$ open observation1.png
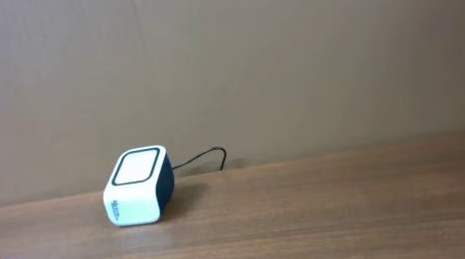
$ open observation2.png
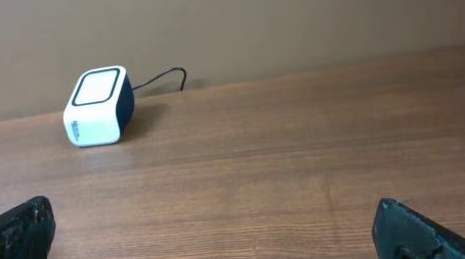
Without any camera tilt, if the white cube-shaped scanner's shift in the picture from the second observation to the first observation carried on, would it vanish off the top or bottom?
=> bottom
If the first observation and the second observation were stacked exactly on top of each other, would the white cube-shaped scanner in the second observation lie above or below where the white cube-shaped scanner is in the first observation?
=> above
